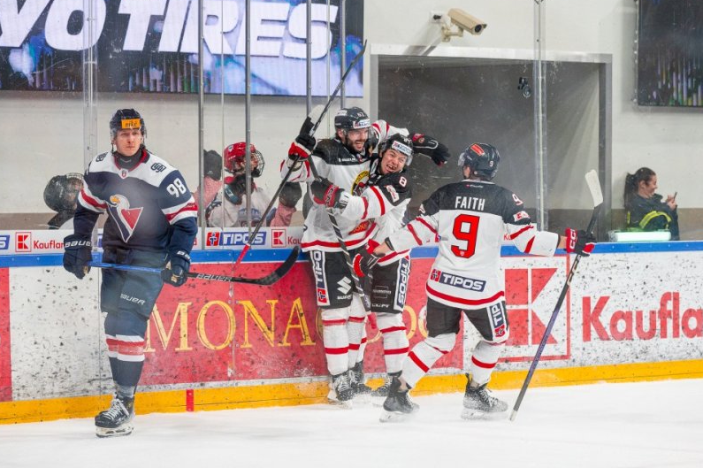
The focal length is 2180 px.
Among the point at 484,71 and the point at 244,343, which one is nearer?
the point at 244,343

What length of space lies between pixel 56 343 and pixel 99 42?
1715 millimetres

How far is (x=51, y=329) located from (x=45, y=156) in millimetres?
1033

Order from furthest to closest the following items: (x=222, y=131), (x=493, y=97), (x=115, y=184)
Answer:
(x=493, y=97) > (x=222, y=131) > (x=115, y=184)

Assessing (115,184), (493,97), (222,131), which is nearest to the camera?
(115,184)

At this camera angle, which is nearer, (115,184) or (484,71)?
(115,184)

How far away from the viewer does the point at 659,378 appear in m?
11.9

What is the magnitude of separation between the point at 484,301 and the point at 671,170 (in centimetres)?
399

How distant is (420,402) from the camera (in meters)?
10.8

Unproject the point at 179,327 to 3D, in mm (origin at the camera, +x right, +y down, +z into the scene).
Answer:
(-813, 442, 10265)

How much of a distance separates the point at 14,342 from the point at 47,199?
90cm

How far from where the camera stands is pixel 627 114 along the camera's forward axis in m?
15.3

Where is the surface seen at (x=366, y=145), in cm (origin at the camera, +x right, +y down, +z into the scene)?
(7, -44, 1075)

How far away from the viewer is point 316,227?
10658 millimetres

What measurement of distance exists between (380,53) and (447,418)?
196 inches

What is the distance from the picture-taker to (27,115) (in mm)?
10292

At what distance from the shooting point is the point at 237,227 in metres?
10.8

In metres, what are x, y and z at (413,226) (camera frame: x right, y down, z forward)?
(0.28, -0.03, 9.89)

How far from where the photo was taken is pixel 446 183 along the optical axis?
1101 centimetres

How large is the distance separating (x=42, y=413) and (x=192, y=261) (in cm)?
114

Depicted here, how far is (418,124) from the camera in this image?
13.9 meters

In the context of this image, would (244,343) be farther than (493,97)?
No

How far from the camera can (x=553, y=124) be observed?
12970mm
